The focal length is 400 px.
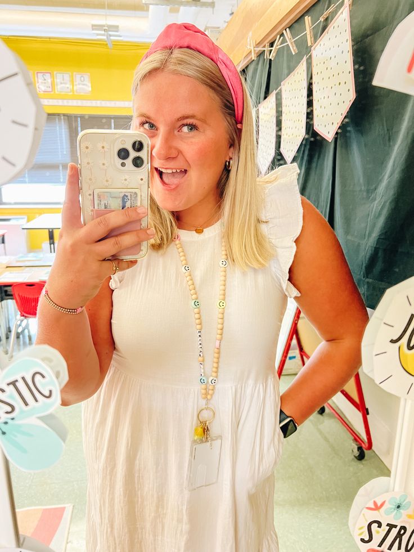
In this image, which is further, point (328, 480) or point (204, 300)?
point (328, 480)

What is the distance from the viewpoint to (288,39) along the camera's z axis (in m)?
1.26

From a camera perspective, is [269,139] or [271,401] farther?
[269,139]

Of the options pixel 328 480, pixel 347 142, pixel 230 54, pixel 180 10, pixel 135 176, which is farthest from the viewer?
pixel 230 54

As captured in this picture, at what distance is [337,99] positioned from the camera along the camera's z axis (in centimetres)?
102

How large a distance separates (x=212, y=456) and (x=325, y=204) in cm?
82

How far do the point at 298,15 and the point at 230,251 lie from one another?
1.03 m

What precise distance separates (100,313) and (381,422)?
1.26 metres

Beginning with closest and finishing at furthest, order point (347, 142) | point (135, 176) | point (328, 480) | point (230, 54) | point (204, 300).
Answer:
point (135, 176) → point (204, 300) → point (347, 142) → point (328, 480) → point (230, 54)

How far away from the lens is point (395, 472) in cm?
57

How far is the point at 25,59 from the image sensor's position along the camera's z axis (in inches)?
14.2

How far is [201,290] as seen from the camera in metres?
0.70

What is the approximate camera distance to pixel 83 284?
1.42 ft

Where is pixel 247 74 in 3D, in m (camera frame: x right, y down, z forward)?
(0.20, -0.99, 1.96)

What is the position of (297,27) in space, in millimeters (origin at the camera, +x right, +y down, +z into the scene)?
(306, -839, 1356)

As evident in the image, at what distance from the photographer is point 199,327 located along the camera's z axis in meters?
0.69

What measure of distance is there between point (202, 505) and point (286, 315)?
3.62 feet

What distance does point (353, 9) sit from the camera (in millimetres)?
960

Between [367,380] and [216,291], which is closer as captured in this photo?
[216,291]

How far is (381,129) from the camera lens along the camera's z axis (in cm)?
90

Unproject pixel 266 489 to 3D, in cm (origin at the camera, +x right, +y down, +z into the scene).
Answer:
(12, 43, 80)

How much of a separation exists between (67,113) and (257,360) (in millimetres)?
511

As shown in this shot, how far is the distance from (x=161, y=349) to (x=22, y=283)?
1.38 ft
